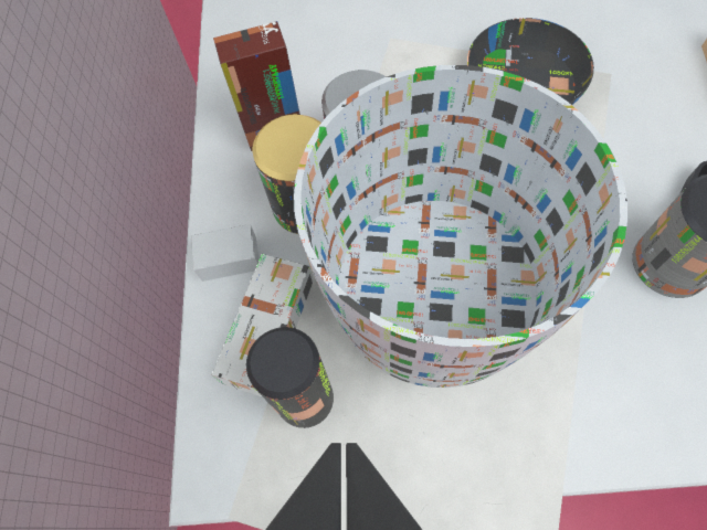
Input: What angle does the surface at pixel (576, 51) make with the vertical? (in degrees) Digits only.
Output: 18
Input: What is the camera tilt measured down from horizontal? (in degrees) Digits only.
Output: 65
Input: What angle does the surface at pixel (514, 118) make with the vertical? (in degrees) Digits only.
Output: 3
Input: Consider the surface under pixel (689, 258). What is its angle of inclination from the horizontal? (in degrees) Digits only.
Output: 90
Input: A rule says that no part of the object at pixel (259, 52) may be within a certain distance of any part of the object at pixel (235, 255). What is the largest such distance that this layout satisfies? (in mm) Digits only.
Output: 112
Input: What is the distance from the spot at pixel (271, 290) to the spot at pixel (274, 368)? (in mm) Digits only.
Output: 142
